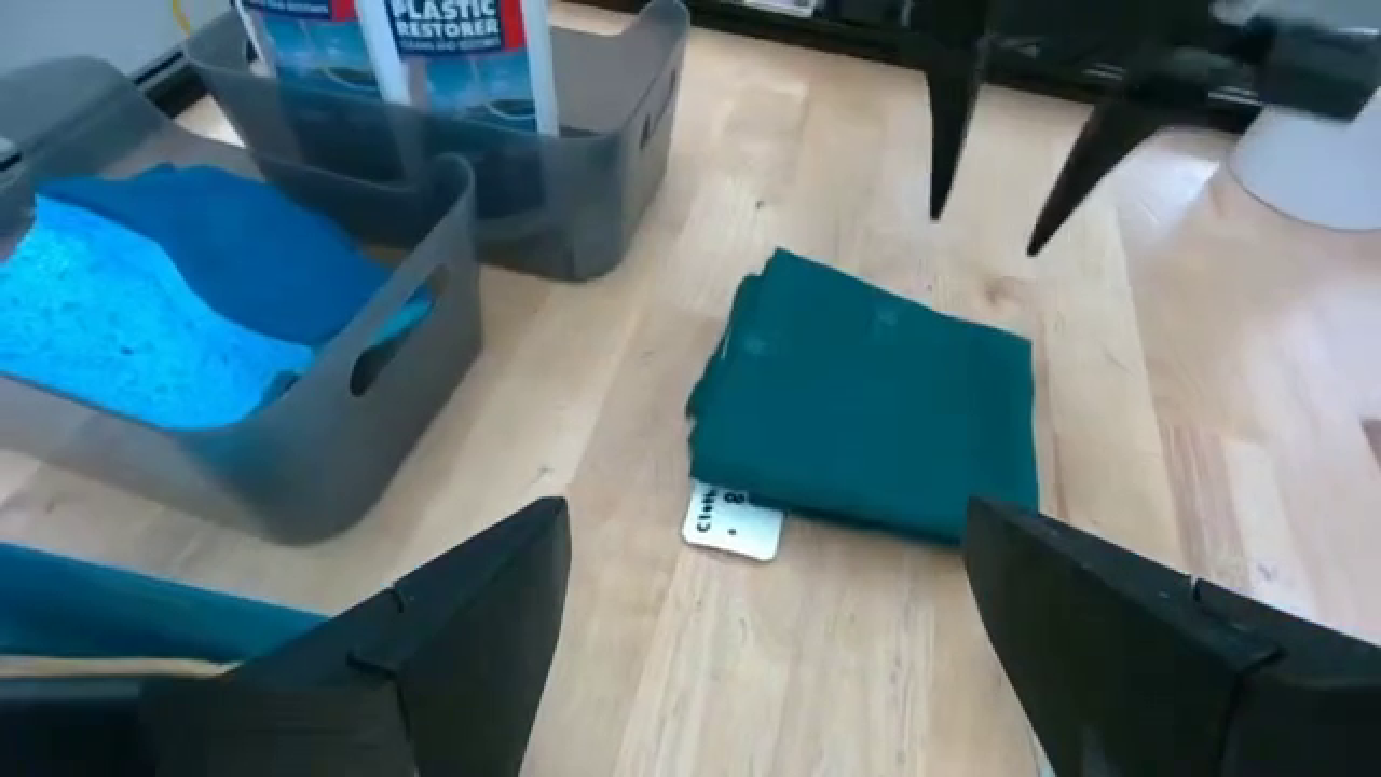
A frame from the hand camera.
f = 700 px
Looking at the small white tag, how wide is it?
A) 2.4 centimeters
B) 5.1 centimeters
A
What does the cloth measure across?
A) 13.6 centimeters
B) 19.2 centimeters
A
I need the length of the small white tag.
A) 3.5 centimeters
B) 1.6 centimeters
A
